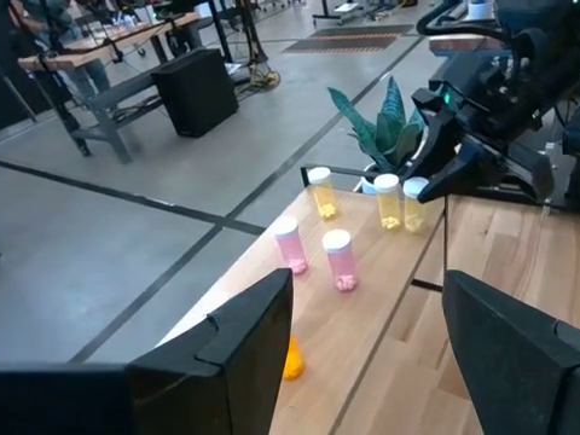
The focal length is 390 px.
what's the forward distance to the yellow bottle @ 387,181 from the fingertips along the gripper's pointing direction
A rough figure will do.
Roughly 13 inches
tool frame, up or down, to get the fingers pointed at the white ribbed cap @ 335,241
Down
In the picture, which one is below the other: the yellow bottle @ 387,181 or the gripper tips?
The gripper tips
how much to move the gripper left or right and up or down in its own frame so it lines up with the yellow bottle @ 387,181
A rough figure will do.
2 inches to the right / 2 inches down
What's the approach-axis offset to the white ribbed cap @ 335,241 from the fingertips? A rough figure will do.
Roughly 9 inches
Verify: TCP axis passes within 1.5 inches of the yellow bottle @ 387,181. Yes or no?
No
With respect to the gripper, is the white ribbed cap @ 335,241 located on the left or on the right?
Left
